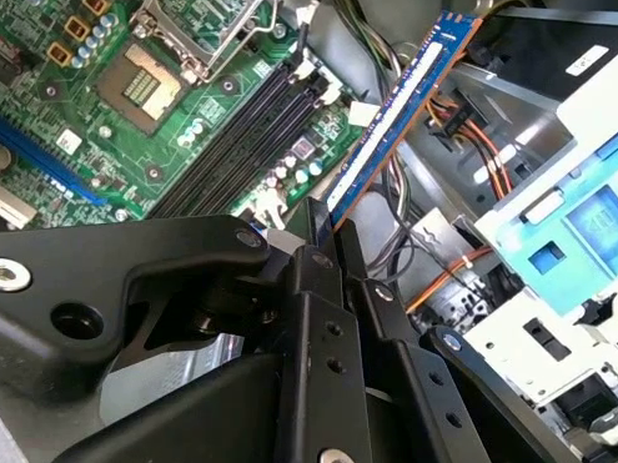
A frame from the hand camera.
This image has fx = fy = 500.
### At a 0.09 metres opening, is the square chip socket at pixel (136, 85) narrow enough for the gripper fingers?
Yes.

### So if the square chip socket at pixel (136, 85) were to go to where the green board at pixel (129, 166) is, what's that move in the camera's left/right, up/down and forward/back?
0.012 metres to the left, then 0.045 metres down, then 0.023 metres forward.

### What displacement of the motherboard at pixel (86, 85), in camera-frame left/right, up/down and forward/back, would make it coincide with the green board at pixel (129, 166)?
0.018 metres to the right, then 0.045 metres down, then 0.023 metres forward.

